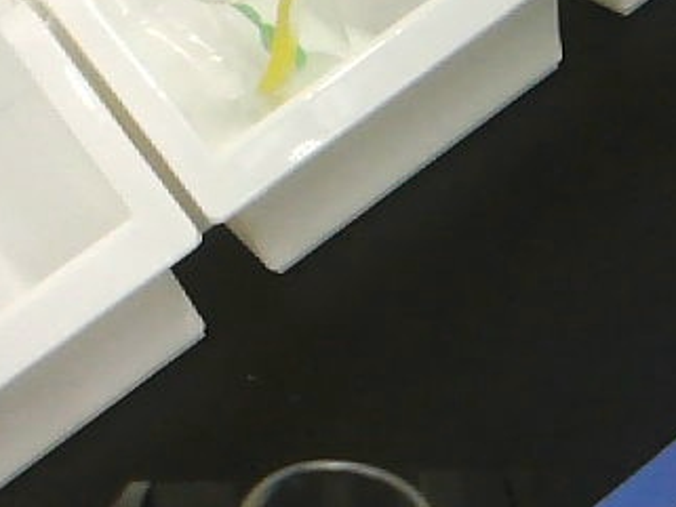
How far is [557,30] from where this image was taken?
1.191 ft

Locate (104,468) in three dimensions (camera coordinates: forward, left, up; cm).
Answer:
(32.2, 7.3, -6.8)

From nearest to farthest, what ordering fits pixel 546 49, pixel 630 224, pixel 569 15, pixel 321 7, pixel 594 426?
pixel 594 426 → pixel 630 224 → pixel 546 49 → pixel 569 15 → pixel 321 7

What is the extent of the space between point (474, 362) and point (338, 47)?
170 millimetres

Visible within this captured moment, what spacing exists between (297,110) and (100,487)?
13.1 cm

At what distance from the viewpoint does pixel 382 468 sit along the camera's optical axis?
28.9 centimetres

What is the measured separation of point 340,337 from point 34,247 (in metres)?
0.13

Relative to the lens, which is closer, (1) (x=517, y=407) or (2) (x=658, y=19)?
(1) (x=517, y=407)

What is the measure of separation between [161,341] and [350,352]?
6.3cm

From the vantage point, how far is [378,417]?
301 mm

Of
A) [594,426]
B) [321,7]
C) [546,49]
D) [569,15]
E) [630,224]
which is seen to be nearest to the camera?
[594,426]

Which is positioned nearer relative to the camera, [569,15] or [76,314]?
[76,314]

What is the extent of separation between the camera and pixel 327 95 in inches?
11.97

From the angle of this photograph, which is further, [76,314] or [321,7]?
[321,7]

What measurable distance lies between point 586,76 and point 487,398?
13.7 cm

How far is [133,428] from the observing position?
12.95 inches

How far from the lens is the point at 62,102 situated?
0.29 metres

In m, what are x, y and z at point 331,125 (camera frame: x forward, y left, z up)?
(0.305, 0.002, 0.038)

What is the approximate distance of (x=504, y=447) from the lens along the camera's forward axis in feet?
0.92

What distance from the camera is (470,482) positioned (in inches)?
4.08

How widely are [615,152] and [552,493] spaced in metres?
0.12

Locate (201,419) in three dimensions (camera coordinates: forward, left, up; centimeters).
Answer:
(32.3, 4.3, -5.3)

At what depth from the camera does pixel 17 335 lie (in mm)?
282
